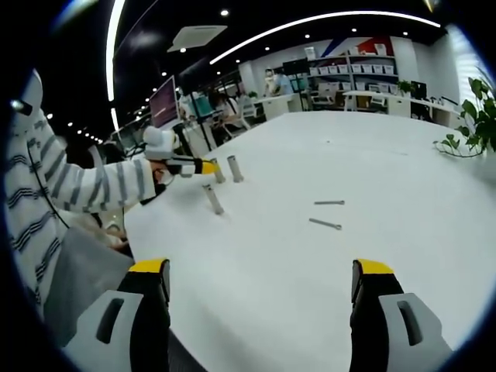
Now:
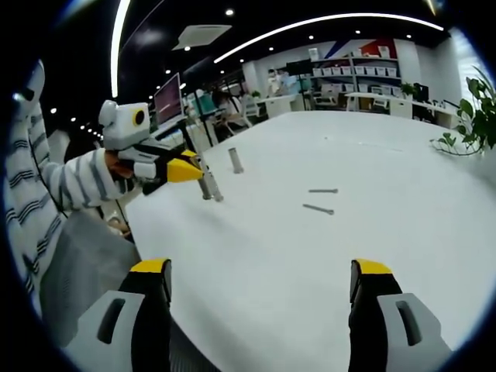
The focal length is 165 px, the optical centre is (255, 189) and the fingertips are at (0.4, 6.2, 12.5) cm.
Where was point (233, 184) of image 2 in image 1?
[234, 194]
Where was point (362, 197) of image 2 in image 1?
[369, 207]
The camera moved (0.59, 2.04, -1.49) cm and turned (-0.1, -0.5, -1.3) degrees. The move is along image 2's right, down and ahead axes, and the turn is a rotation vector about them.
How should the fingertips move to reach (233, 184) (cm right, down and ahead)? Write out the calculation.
Match in image 1: (234, 194)
Lens distortion: small
Corrected for the turn = (234, 194) rotated by (0.1, 0.5, 1.3) degrees = (235, 193)
Disparity in y = 193 - 184 = 9 px, too small to triangulate
Depth by eye ≈ 37.8 cm
Right of the camera ≈ -5.2 cm
Down from the camera ≈ -1.0 cm
Offset = (right, down, depth) - fingertips = (-5.2, -1.0, 37.8) - (0.4, 6.2, 12.5) = (-5.6, -7.2, 25.3) cm
Would closing now pinch that exact spot? no
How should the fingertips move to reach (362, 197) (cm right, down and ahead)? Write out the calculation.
Match in image 1: (369, 207)
Lens distortion: too large to triangulate
Depth by eye ≈ 23.7 cm
Right of the camera ≈ 18.0 cm
Down from the camera ≈ 1.3 cm
Offset = (right, down, depth) - fingertips = (18.0, 1.3, 23.7) - (0.4, 6.2, 12.5) = (17.6, -4.9, 11.2) cm
Would closing now pinch that exact spot? no
